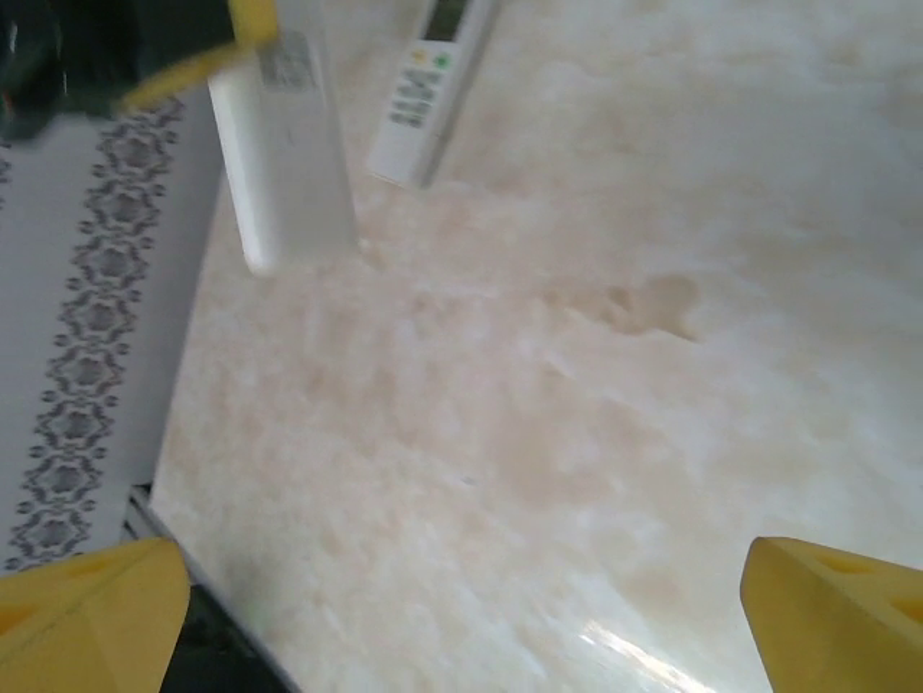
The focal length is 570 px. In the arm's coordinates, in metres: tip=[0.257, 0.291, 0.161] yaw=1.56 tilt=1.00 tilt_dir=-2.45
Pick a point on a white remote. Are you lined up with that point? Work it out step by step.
White remote: at (453, 29)
Where the gripper would land, going straight down: (767, 527)
Error right in the picture ≈ -0.128 m
Error up in the picture ≈ 0.281 m
Picture right, in the arm's axes = (cos(yaw), sin(yaw)) = (cos(1.56), sin(1.56)) = (0.011, 1.000)
Picture up, in the arm's axes = (-sin(yaw), cos(yaw)) = (-1.000, 0.011)
Move = error right × picture right + error up × picture up = -0.128 × (0.011, 1.000) + 0.281 × (-1.000, 0.011) = (-0.282, -0.125) m
Goal = tip + move = (0.257, 0.291) + (-0.282, -0.125) = (-0.025, 0.166) m
Distance to move = √((-0.282)² + (-0.125)²) = 0.308 m
Lined up (within 0.02 m)? 0.308 ≥ 0.02, so no
